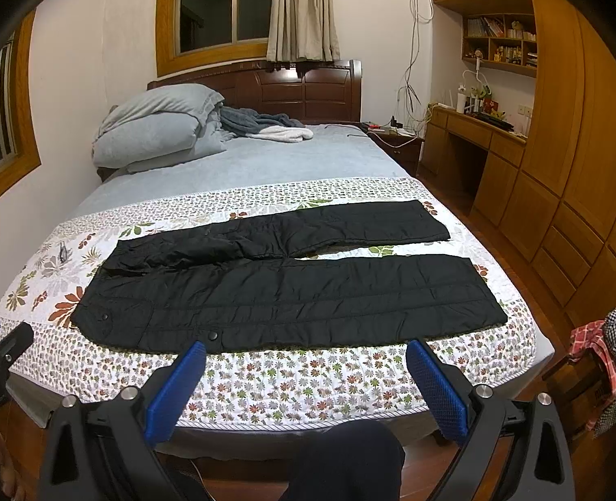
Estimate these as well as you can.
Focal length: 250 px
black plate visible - no
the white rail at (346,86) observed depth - no white rail in view
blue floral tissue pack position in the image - can't see any blue floral tissue pack
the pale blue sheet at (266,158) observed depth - 1.155m
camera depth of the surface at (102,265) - 0.508m
